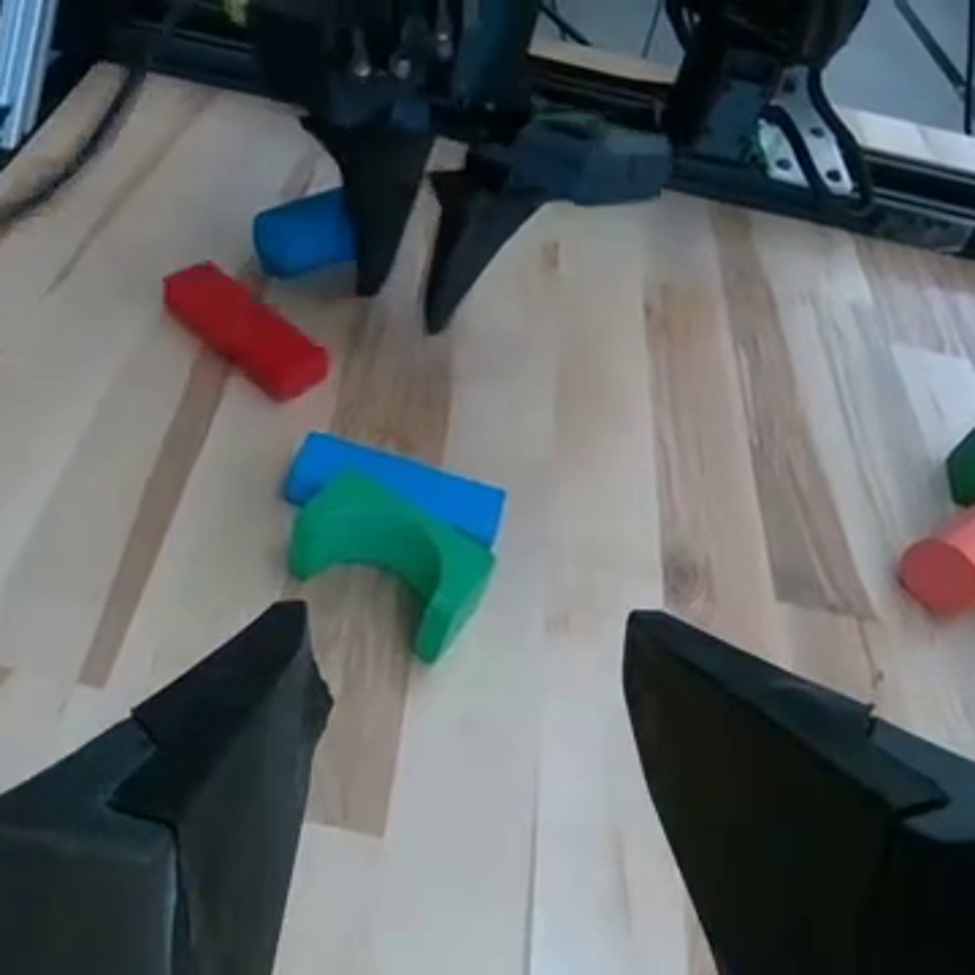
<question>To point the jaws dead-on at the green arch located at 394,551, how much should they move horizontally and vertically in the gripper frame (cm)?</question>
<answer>left 1.1; down 6.8</answer>
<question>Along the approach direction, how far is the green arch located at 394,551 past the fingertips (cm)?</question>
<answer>17.4</answer>
